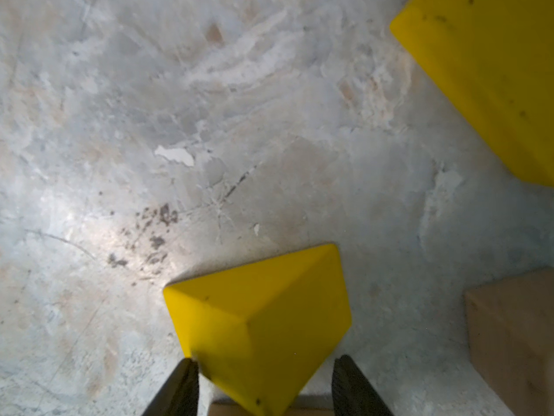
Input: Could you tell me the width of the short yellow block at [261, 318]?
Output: around 5.0 cm
